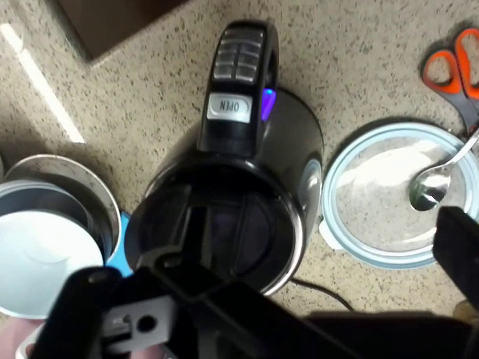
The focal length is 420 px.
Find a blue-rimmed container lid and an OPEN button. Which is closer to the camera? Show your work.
Blue-rimmed container lid: pixel (364, 205), depth ≈ 52.5 cm
OPEN button: pixel (230, 108), depth ≈ 28.0 cm
Compare the depths: 28.0 < 52.5
Answer: OPEN button
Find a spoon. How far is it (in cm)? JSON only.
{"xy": [431, 185], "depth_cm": 48.7}
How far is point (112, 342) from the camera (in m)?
0.108
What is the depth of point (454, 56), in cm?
44.1
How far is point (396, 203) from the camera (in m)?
0.518
